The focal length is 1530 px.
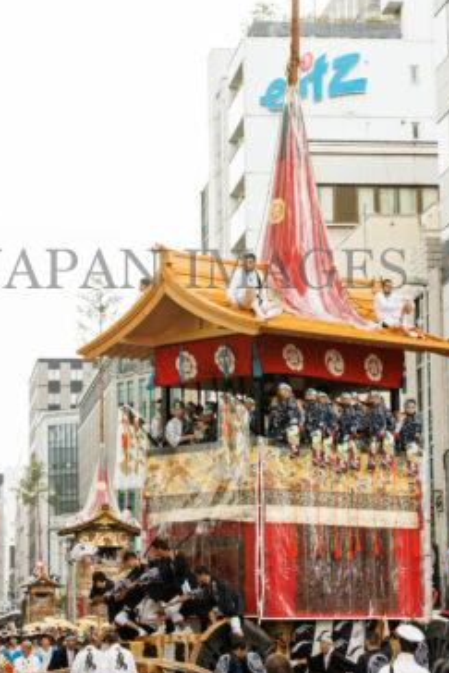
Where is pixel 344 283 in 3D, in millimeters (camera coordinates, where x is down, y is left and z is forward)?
(-981, -2234, 28518)

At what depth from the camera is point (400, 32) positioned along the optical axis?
73298mm

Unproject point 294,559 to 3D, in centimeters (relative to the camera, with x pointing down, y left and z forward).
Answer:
(336, -106, 2327)

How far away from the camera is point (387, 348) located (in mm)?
26464

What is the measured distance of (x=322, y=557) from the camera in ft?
77.6

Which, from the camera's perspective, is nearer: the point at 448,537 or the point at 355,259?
the point at 448,537

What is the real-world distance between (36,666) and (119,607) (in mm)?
5331

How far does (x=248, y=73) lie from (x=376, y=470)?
51.3 metres

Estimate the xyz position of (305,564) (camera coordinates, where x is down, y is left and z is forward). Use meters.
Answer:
(3.46, -1.23, 23.41)

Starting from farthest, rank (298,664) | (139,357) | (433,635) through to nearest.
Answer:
1. (139,357)
2. (298,664)
3. (433,635)

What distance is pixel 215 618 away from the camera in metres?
21.8

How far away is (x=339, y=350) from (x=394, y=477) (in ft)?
7.59

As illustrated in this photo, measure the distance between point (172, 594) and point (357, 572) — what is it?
3.12 metres

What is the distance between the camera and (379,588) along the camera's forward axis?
80.8 feet

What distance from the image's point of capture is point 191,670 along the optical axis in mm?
21377

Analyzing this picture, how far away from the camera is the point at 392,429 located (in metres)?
25.7

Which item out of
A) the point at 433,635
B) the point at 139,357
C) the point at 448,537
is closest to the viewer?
the point at 433,635

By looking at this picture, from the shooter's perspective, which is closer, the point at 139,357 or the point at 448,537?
the point at 139,357

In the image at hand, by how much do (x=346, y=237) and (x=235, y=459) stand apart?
130 ft

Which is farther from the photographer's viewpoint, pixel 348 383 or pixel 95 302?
pixel 95 302

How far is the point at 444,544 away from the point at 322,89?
96.2 feet

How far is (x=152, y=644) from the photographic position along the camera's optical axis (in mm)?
23336

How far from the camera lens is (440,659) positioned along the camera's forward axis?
15985 millimetres
